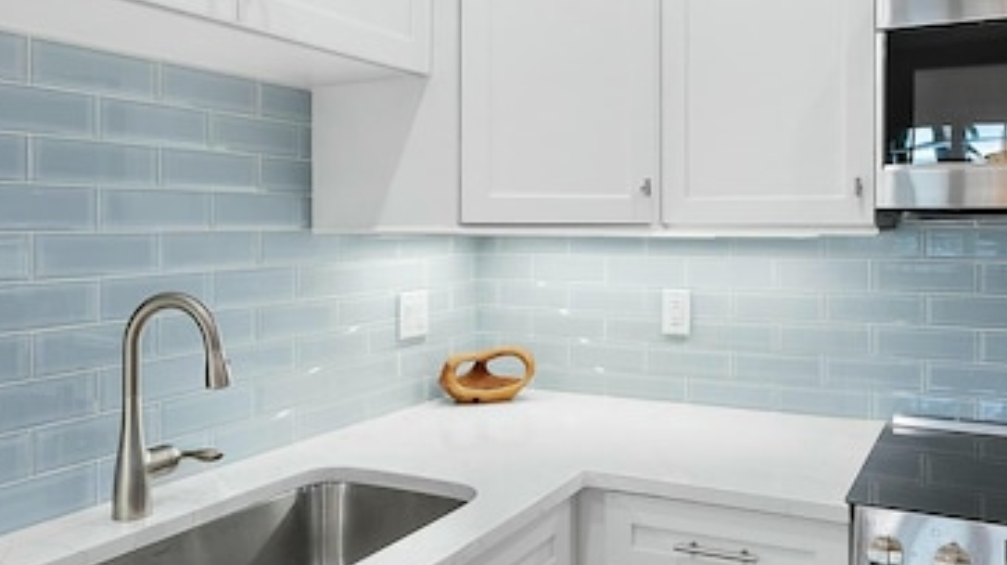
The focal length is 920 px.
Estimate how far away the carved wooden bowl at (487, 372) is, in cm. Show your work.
Opposite edges: (438, 384), (536, 369)
Real size: about 24.3 cm
Size in the image = sqrt((536 - 438)^2 + (384 - 369)^2) = 99 px
Distance = focal length * real size / size in the image = 920 * 24.3 / 99 = 225.8 cm
